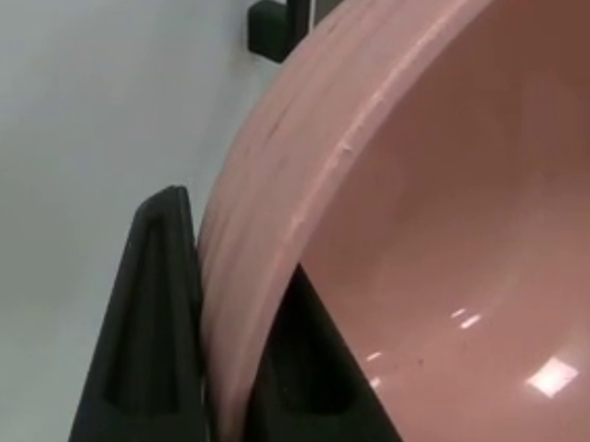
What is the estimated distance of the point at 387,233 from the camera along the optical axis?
0.516 ft

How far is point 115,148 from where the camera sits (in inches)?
8.91

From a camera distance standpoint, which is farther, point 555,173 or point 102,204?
point 102,204

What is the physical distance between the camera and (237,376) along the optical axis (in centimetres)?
8.0

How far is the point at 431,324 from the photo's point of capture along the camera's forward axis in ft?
0.57

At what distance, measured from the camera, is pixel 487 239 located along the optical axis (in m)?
0.17

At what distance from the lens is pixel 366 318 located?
163 millimetres

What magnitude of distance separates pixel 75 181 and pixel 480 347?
13.1cm

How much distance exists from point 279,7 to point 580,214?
5.46 inches

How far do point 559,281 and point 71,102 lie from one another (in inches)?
5.58

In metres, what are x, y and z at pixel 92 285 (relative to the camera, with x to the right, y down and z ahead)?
(-0.077, 0.025, 0.253)

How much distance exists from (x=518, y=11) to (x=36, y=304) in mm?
177

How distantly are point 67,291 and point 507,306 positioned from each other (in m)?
0.15

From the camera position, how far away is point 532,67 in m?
0.15

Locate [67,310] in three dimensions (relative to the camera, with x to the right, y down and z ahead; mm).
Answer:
(-86, 34, 248)

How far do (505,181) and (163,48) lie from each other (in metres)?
0.12

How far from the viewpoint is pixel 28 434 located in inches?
10.54

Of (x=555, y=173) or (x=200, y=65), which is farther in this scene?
(x=200, y=65)

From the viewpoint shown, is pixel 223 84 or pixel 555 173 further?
pixel 223 84

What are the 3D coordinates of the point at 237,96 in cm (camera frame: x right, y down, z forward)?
(-2.3, -4.8, 26.7)

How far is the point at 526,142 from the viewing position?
16.2cm
